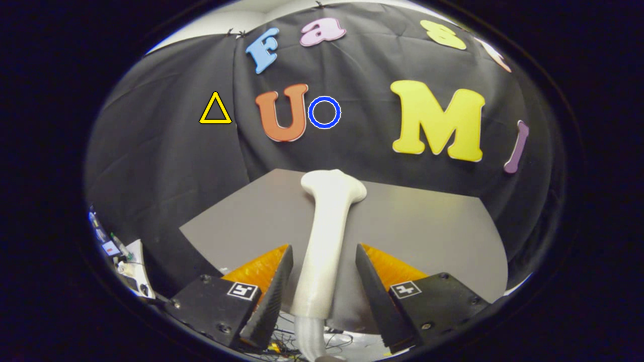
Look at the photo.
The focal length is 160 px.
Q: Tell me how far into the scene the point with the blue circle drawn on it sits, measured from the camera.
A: 55.2 cm
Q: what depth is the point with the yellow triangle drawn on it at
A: 54.8 cm
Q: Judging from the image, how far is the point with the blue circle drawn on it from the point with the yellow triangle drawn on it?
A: 53.8 cm
